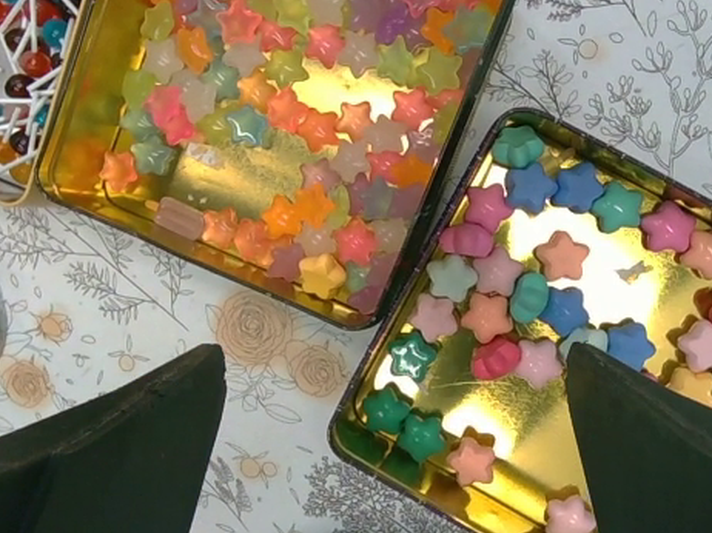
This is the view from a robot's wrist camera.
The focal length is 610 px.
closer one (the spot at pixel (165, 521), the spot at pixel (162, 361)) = The spot at pixel (165, 521)
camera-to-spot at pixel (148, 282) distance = 336 millimetres
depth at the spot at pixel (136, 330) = 340 millimetres
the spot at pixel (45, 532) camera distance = 77 millimetres
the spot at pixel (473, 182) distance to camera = 285 millimetres
